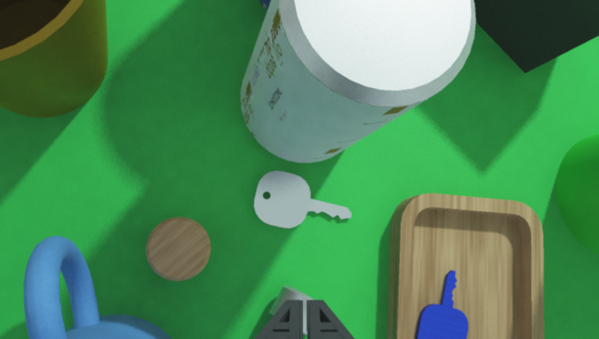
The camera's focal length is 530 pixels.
Input: Relative to the claw's center line in the wrist camera, how far up or down is the cup at pixel [51, 54]? No need to be exact.
Output: 7 centimeters up.
Input: Calculate the end-effector-frame translation, excluding approach, that aligns the gripper with the key at pixel [443, 316]. No need to be exact.
Output: 7 centimeters to the right / 7 centimeters down.
Input: What's the spacing between the jaw tips and the key at pixel [289, 201]? No need to be exact.
Output: Around 11 centimeters.
